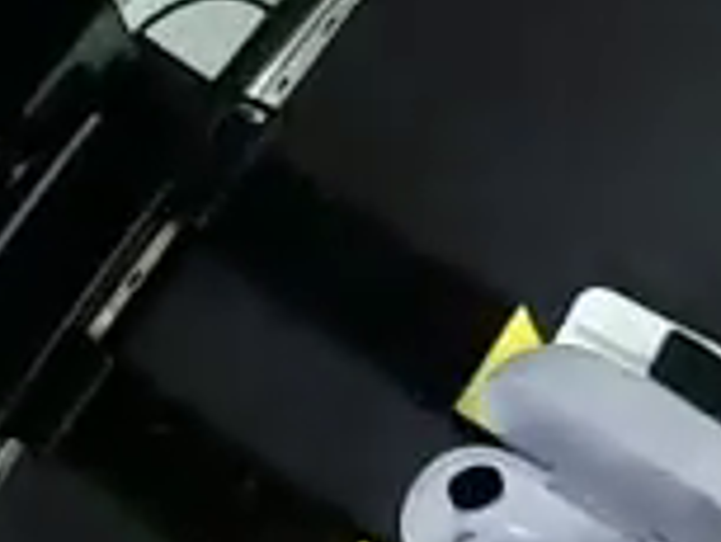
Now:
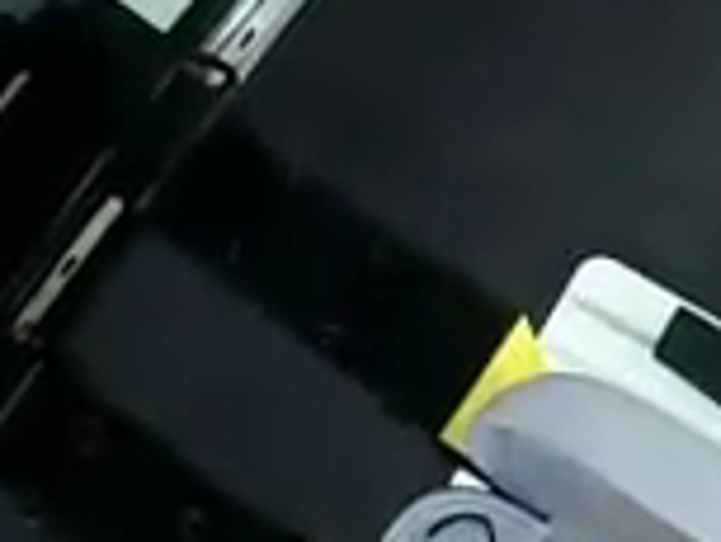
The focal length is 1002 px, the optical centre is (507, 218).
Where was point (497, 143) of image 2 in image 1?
[499, 186]
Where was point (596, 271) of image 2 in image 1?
[593, 301]
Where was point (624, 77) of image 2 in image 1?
[615, 121]
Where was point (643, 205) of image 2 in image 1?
[636, 228]
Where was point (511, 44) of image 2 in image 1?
[509, 94]
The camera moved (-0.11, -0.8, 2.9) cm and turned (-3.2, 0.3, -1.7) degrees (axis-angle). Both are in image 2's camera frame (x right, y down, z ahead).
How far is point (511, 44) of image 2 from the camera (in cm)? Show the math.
Same point in image 1: (509, 94)
Lens distortion: small
Without the rotation = (509, 94) rotated by (3.2, -0.3, 1.7) degrees = (508, 37)
Parallax in y = 37 - 44 = -7 px, too small to triangulate
Depth by eye ≈ 39.0 cm
